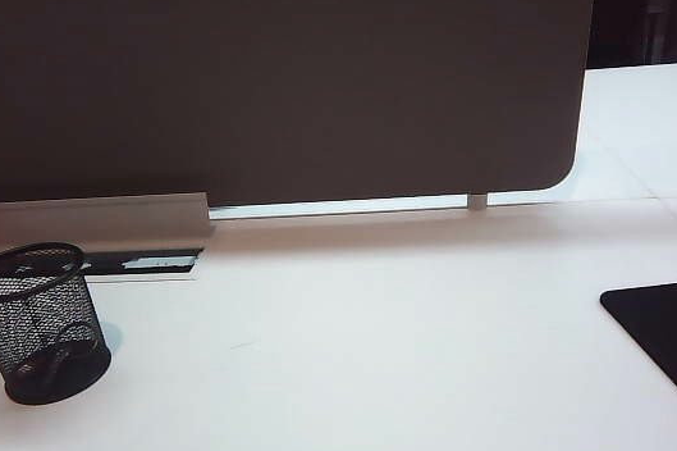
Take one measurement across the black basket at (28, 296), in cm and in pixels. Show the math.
Actual size: about 12.6 cm
Opposite edges: (9, 252), (78, 390)
Size in the image = sqrt((78 - 9)^2 + (390 - 252)^2) = 154 px
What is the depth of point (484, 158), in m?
0.66
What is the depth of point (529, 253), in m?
0.59
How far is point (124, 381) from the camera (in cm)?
47.3
